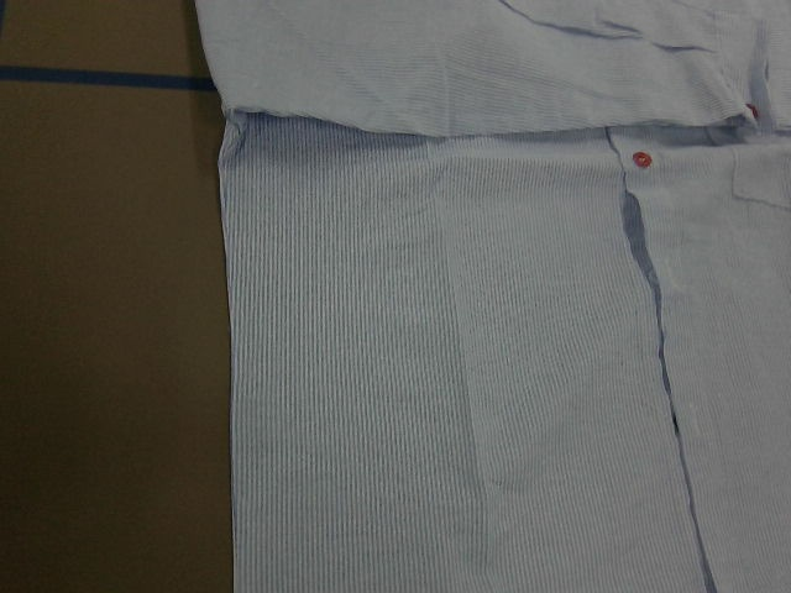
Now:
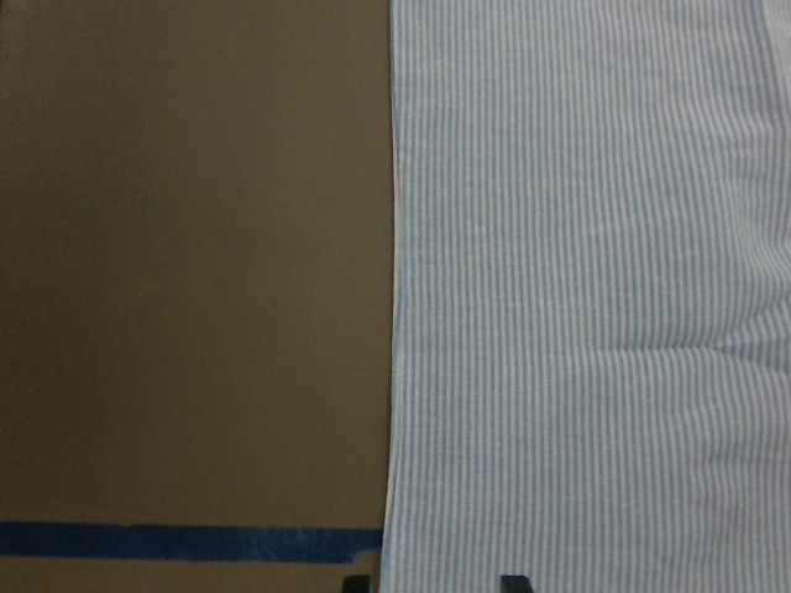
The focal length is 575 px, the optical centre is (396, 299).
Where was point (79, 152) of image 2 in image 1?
out of view
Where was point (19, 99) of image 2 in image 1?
out of view
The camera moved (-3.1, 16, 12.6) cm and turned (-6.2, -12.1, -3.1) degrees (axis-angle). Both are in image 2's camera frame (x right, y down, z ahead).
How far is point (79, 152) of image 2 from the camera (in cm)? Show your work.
Same point in image 1: out of view, so can't triangulate
Depth by eye ≈ 18.9 cm
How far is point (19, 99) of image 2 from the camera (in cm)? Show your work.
Same point in image 1: out of view, so can't triangulate
Depth by eye ≈ 19.3 cm
